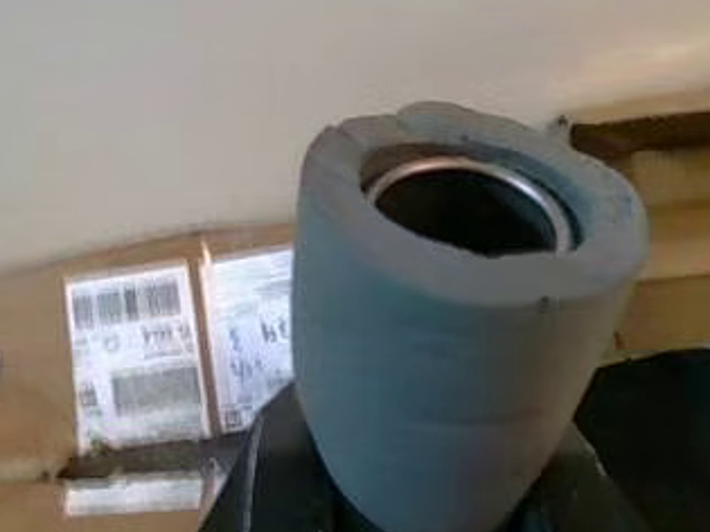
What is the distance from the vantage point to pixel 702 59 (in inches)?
23.23

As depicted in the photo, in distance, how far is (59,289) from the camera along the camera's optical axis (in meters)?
0.672

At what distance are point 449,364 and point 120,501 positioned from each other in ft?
1.919

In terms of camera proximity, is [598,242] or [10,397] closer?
[598,242]

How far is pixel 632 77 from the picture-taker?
594 millimetres

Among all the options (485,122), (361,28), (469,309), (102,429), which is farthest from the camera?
(102,429)

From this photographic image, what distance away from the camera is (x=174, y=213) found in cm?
65.1

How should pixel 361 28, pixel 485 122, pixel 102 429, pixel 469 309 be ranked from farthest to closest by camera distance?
pixel 102 429 > pixel 361 28 > pixel 485 122 > pixel 469 309

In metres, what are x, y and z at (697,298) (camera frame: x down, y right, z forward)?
(0.018, 0.189, 0.512)

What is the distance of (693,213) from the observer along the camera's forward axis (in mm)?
528

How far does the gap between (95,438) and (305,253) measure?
61.1cm

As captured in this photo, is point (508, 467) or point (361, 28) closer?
point (508, 467)

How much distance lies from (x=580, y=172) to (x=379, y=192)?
0.018 m

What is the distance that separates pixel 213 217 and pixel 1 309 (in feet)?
0.570

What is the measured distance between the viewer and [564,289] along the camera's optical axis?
0.061 metres

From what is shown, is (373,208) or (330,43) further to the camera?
(330,43)

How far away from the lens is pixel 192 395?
0.648 metres

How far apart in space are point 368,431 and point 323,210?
1.8cm

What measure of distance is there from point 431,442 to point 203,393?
59.5cm

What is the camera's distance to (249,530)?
0.070 metres

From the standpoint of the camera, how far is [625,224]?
0.071 metres

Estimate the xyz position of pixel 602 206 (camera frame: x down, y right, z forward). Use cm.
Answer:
(-0.5, 1.9, 7.3)

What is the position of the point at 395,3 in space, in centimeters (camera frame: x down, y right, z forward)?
(-14.9, 2.3, 52.5)
